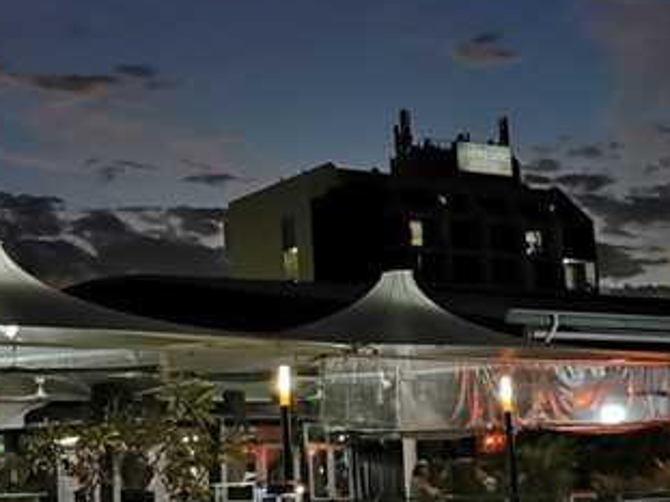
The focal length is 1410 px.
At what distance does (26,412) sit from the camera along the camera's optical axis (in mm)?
26558

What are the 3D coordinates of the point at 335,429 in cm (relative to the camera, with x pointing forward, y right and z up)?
(1938, -1, -245)

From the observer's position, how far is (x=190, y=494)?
14.5m

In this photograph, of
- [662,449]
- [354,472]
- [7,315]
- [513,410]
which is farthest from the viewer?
[662,449]

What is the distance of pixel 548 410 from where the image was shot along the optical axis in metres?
19.1

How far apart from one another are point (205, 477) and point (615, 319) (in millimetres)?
17926

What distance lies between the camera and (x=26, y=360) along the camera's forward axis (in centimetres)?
1957

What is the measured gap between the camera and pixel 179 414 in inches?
559

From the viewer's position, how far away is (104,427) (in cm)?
1379

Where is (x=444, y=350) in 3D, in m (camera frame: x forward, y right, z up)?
(18.43, 1.41, -1.28)

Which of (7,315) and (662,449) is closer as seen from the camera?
(7,315)

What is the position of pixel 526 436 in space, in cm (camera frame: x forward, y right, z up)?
(2637, 352, -342)

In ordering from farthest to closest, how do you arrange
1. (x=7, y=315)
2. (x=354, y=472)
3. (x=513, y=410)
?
(x=354, y=472), (x=513, y=410), (x=7, y=315)

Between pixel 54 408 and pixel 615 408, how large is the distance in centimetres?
987

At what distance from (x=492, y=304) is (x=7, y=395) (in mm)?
25692

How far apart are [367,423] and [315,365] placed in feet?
3.79

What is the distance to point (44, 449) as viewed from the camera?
46.7 feet

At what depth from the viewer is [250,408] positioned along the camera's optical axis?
25.2m

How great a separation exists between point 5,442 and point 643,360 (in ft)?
44.1

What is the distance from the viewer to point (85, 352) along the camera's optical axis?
61.6 feet

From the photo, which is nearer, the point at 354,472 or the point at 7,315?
the point at 7,315

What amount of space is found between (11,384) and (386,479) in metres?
6.96
